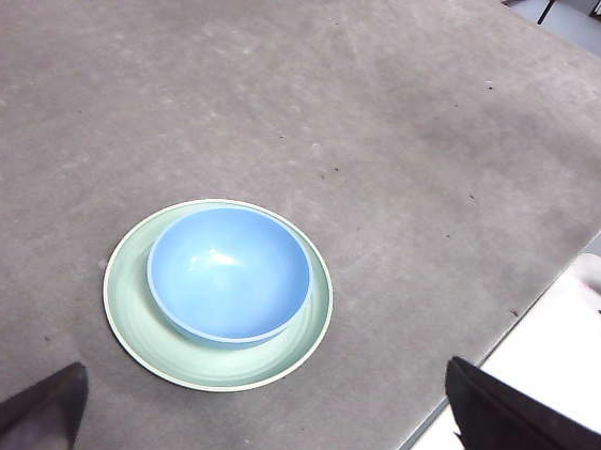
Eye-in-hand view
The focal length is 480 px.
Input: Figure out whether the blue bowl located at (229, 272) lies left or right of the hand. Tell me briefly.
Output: left
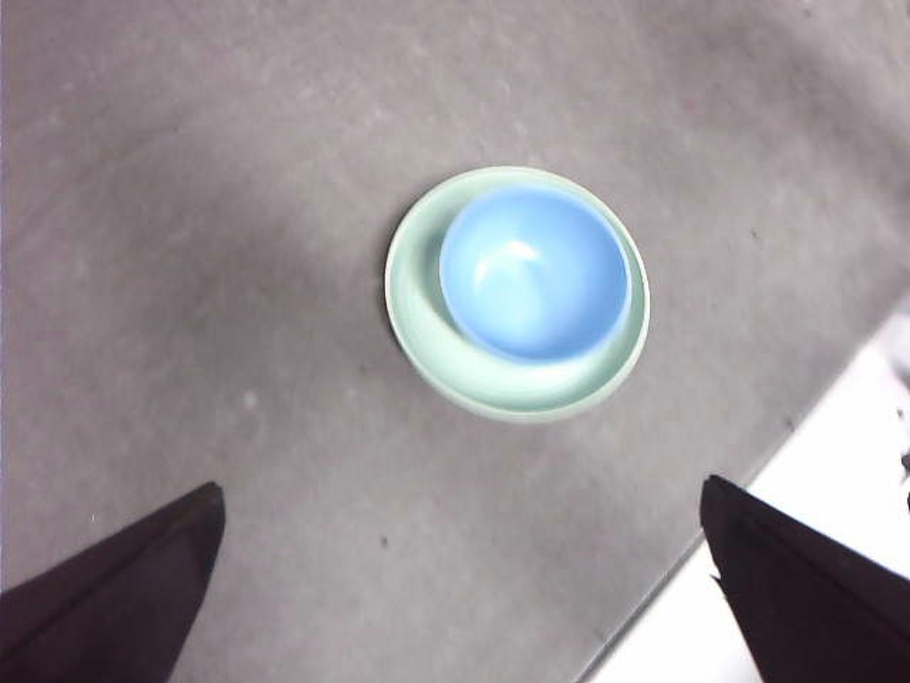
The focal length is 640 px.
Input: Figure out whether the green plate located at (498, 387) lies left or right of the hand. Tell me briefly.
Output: right
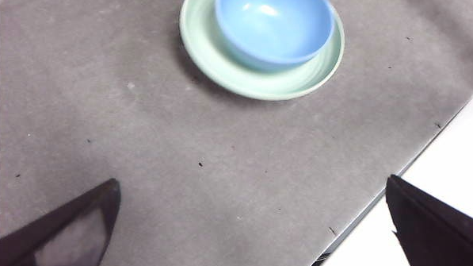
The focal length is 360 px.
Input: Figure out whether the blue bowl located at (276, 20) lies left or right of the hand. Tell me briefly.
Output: right
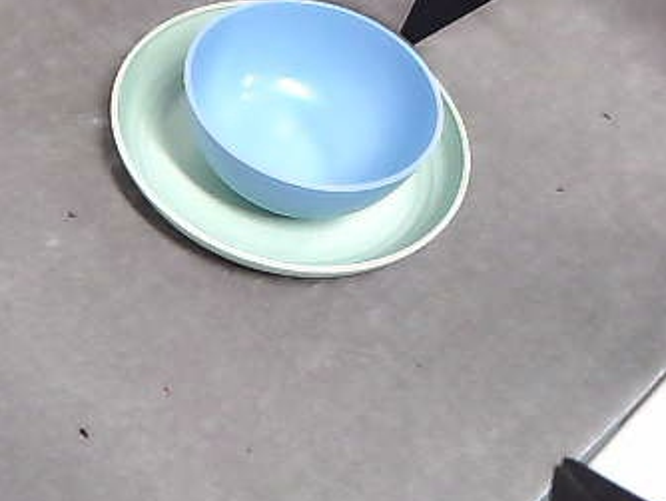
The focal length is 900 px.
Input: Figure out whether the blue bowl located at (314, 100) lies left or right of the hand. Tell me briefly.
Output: right
